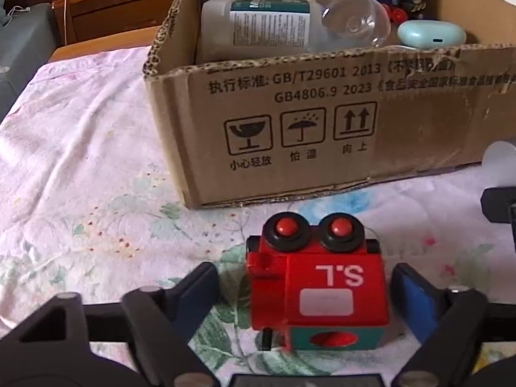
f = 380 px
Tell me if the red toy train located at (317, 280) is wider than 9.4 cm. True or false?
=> False
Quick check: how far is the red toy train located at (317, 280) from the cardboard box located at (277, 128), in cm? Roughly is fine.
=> Roughly 7 cm
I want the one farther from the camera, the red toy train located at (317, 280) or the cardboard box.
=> The cardboard box
